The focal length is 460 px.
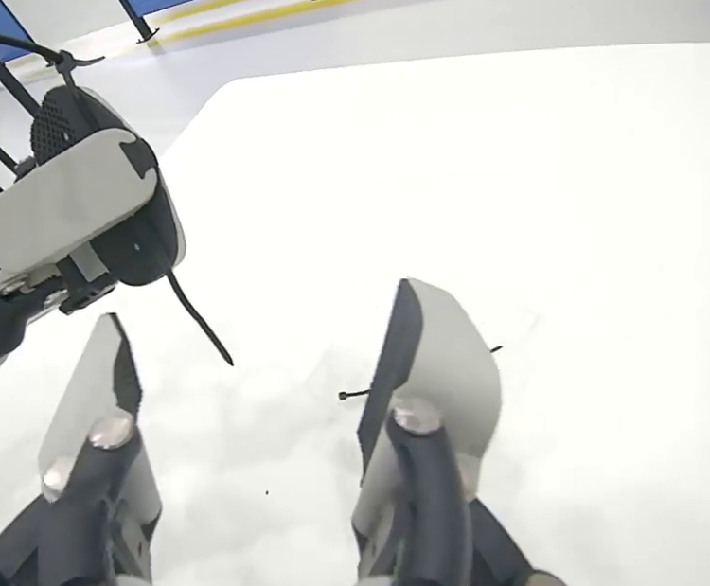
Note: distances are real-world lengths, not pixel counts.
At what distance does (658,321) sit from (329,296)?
0.20 metres

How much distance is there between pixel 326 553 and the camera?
24.4 centimetres

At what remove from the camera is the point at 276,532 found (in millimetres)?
257

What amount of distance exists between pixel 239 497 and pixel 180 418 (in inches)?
3.18

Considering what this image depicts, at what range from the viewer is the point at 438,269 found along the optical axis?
13.24 inches

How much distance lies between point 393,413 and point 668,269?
27.4cm

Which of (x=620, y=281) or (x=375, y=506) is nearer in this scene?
(x=375, y=506)

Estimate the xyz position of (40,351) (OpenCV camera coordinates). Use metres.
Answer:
(-0.317, 0.065, 0.408)

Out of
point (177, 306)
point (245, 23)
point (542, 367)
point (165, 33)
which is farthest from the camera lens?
point (165, 33)

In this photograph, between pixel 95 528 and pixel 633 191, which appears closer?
pixel 95 528

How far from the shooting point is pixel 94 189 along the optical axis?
10.8cm

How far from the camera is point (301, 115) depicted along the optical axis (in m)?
0.52

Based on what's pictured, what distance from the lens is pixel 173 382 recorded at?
0.34 m

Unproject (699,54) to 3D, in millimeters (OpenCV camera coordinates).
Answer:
(271, -187, 388)

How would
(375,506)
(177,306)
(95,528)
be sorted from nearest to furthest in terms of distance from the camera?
(95,528) → (375,506) → (177,306)

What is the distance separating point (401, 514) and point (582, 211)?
1.010ft

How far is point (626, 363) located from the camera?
0.27m

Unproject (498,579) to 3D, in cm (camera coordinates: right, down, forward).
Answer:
(2.2, 4.5, 7.4)

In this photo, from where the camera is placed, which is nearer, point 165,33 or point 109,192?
point 109,192

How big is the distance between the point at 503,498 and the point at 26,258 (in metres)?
0.24

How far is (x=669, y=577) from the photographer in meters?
0.21

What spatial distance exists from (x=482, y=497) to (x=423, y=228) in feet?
0.63

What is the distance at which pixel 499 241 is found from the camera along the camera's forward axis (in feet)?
1.10
